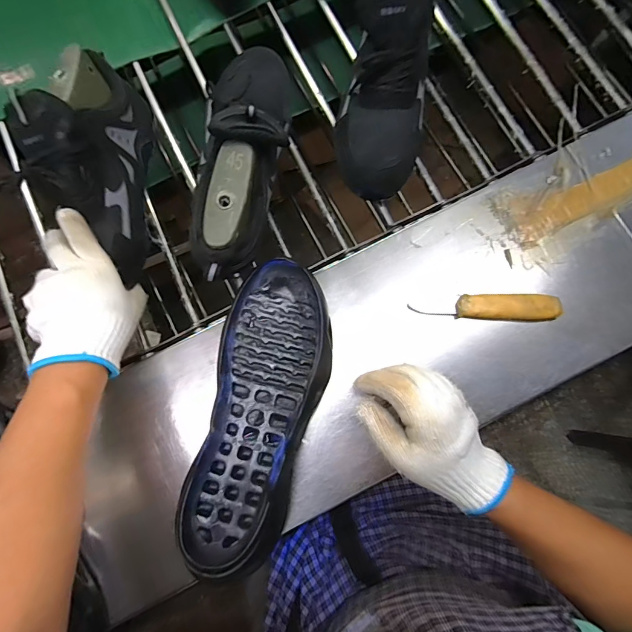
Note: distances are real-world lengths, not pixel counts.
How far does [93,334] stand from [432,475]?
0.35 meters

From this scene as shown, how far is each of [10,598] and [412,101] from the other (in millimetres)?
566

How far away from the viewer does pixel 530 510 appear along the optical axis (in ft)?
1.17

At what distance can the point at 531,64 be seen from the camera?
528 mm

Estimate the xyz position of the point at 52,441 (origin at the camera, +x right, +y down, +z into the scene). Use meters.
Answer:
(-0.207, 0.099, 0.301)

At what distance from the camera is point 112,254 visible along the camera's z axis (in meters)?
0.43

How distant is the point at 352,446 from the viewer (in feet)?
1.36

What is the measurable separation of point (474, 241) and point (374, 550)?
42.5cm

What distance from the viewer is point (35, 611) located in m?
0.24

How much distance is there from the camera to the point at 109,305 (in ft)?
1.28

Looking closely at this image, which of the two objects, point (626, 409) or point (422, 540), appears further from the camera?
point (626, 409)

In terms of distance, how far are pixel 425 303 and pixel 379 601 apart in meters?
0.32

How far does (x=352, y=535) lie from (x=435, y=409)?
27.1 centimetres

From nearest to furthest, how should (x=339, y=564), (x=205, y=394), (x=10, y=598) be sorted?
(x=10, y=598)
(x=205, y=394)
(x=339, y=564)

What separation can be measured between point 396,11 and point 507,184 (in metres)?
0.23

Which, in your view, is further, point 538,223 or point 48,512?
point 538,223

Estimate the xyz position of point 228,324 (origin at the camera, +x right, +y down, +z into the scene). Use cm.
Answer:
(-9.6, 1.0, 42.1)

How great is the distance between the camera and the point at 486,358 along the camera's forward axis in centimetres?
42.7

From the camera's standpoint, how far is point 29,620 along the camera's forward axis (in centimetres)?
23.5

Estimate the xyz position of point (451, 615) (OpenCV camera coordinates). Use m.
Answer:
(0.118, 0.260, 0.332)

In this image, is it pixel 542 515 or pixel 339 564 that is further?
pixel 339 564

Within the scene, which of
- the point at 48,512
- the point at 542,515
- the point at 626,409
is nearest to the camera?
the point at 48,512

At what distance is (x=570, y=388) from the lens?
1.11m
